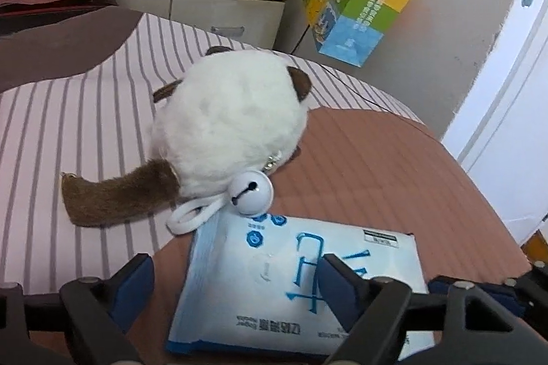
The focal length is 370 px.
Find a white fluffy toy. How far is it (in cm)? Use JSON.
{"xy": [232, 120], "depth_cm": 16.3}
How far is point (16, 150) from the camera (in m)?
0.194
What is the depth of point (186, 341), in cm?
13.5
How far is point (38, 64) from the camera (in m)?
0.282
